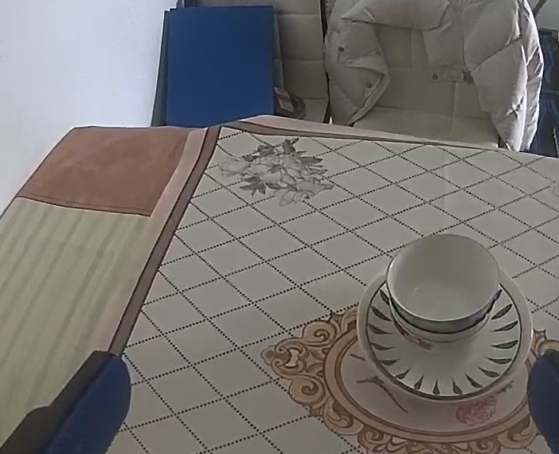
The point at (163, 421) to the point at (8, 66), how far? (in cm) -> About 66.0 centimetres, straight-line.
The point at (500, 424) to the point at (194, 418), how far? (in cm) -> About 34.1 centimetres, straight-line.
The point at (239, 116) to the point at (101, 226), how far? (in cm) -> About 58.8 centimetres, straight-line.
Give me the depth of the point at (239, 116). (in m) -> Looks like 1.229 metres.
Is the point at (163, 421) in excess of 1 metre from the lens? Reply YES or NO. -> NO
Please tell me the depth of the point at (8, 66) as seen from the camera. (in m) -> It's about 0.748 metres away.
